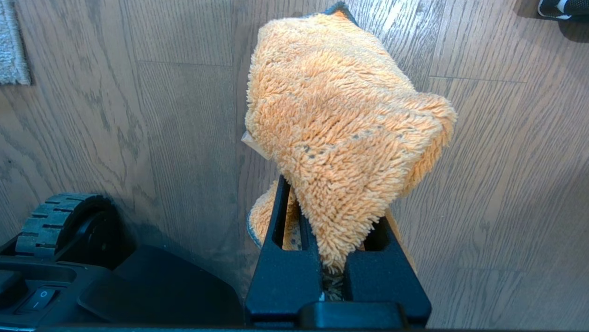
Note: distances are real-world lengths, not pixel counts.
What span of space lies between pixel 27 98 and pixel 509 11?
643 millimetres

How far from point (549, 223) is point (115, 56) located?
2.255 feet

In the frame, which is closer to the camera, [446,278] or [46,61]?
[46,61]

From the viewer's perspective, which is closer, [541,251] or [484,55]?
[484,55]

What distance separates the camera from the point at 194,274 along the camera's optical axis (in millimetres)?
491

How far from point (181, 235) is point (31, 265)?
20.9 cm

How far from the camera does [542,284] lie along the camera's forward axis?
0.52 meters

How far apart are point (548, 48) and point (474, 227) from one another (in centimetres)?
27.1

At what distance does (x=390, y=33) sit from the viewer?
0.37 m

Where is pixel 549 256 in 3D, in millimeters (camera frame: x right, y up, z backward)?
(429, -153, -498)

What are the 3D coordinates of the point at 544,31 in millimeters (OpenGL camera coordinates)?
(303, 163, -359)

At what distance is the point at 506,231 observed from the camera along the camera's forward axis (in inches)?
18.98

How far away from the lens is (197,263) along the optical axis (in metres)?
0.53

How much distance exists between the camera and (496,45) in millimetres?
368

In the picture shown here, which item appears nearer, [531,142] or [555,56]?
[555,56]

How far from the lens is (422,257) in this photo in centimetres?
51.0

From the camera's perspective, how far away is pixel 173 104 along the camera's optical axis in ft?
1.36
